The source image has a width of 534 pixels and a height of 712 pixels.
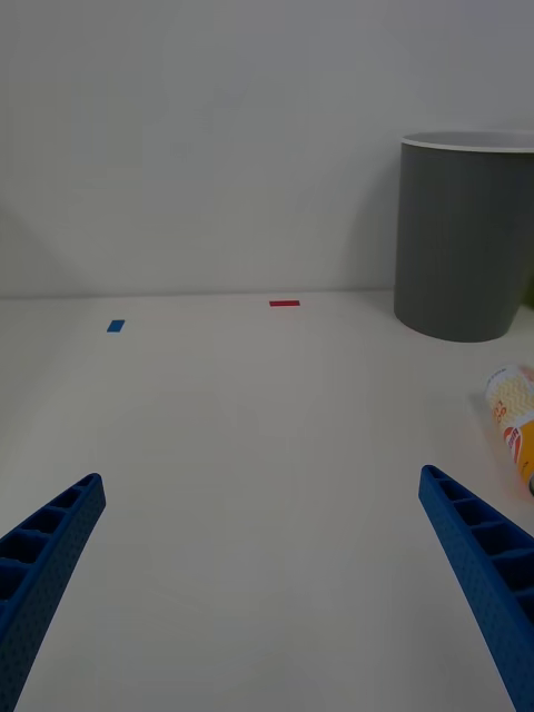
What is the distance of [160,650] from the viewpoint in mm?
254

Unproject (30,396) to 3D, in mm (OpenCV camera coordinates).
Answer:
(-252, 41, 467)

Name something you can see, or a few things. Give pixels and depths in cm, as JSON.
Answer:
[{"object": "can", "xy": [515, 425], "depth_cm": 36.7}, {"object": "gray bin", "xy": [461, 246], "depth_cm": 49.0}]

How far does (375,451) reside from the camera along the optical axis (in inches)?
15.49

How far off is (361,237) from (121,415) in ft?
1.425

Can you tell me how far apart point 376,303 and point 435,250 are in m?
0.162

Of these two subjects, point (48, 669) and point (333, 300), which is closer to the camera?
point (48, 669)

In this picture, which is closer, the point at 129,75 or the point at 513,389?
the point at 513,389

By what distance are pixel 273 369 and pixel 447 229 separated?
25.3 cm

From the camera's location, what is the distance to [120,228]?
63.5 cm

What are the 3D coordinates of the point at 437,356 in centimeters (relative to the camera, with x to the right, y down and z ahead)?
(21.1, -0.2, 53.3)

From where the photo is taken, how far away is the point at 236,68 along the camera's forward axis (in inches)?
21.10

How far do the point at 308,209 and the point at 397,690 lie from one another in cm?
56.0

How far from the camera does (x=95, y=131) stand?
566 mm

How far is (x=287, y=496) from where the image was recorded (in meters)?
0.349

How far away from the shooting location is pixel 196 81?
541mm

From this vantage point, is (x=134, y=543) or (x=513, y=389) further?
(x=513, y=389)

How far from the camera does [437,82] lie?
55.3cm
